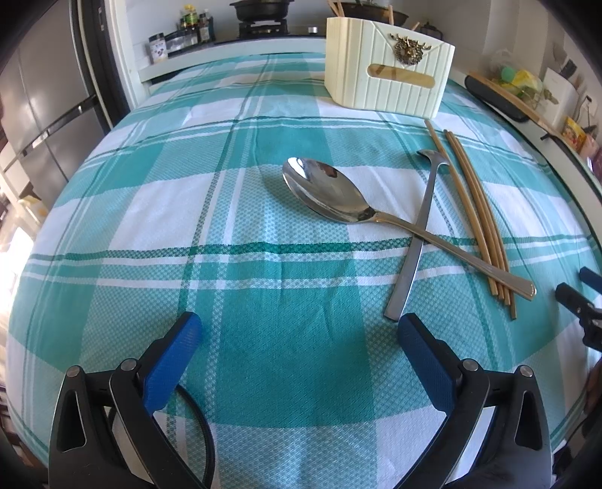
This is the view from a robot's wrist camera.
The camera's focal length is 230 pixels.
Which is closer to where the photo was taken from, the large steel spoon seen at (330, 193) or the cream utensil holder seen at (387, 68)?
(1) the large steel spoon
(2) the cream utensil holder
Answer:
1
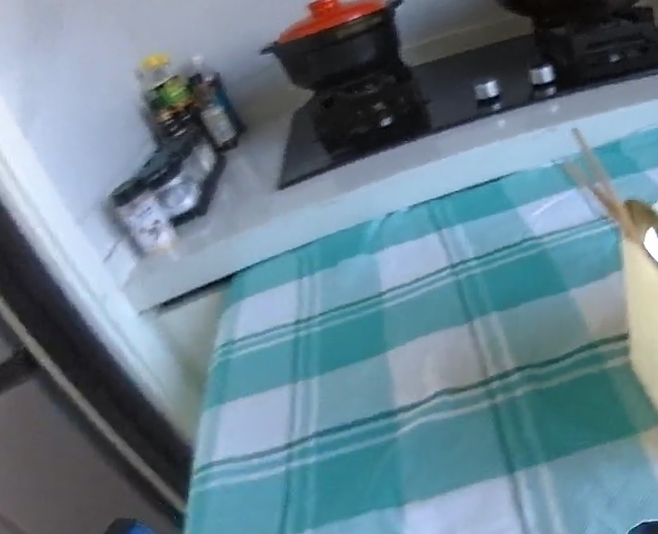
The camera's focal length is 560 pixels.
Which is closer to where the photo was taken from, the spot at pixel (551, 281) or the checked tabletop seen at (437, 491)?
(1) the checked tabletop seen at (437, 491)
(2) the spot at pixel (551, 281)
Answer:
1
